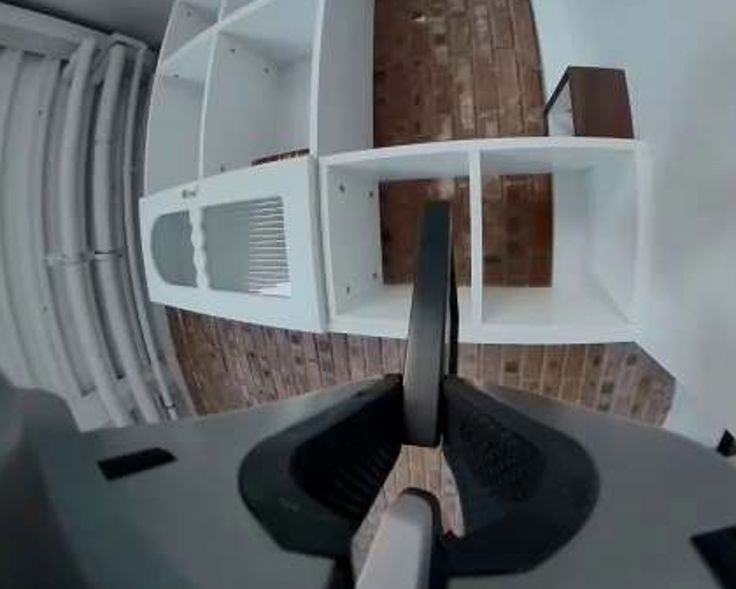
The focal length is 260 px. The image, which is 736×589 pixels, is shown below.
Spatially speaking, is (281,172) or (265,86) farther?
(265,86)

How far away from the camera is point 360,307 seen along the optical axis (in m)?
0.52

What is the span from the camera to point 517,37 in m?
0.41

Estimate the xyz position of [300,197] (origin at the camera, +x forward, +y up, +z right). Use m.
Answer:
(0.421, 0.157, -0.116)

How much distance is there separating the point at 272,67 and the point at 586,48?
845 millimetres

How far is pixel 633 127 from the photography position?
0.21 m

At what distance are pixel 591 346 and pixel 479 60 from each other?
84.6 cm

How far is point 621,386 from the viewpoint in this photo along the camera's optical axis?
0.57 m

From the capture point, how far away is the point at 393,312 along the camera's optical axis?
0.47 meters

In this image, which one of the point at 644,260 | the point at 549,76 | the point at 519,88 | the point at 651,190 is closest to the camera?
the point at 651,190

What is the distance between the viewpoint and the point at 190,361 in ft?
4.41

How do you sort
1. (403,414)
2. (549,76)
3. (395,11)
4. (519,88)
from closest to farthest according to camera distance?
1. (403,414)
2. (549,76)
3. (519,88)
4. (395,11)

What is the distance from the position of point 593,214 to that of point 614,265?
12.7cm

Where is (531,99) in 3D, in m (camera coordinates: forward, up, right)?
(0.458, 0.478, 0.394)

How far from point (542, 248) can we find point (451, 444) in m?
0.64

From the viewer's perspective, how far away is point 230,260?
1.791 ft

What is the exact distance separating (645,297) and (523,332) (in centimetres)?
19.2

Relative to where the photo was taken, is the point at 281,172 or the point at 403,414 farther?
the point at 281,172

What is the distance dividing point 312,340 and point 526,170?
32.09 inches

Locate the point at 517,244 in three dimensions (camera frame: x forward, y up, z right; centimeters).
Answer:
(58.6, 11.7, 37.4)

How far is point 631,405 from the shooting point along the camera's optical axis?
567 millimetres

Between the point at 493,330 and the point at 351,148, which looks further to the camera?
the point at 351,148

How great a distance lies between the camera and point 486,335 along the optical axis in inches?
14.85
